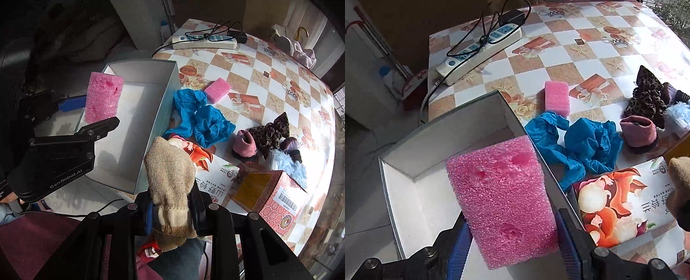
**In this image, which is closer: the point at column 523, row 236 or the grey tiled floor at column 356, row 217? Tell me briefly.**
The point at column 523, row 236 is nearer the lens.

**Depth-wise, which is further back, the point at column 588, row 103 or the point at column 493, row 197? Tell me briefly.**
The farther one is the point at column 588, row 103.

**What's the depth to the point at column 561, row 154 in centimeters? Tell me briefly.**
Close to 28.8 cm.

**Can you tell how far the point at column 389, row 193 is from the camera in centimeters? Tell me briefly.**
Its depth is about 22.6 cm.

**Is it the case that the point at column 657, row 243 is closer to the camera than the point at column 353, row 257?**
yes

